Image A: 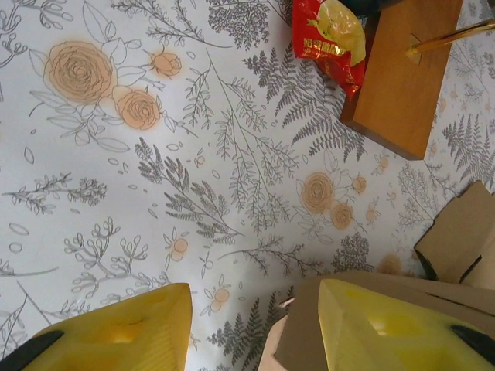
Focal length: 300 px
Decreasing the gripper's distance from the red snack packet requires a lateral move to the right.
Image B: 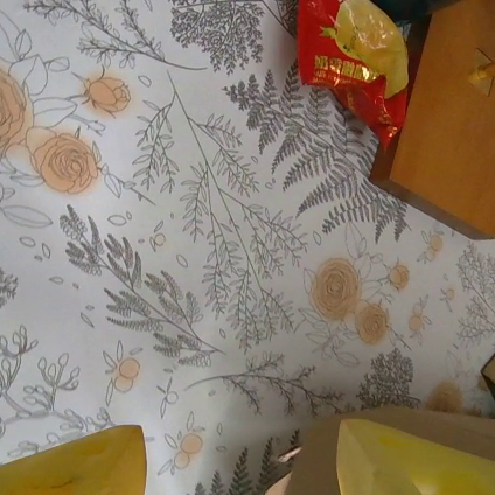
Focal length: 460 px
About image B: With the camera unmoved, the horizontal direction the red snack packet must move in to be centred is left.
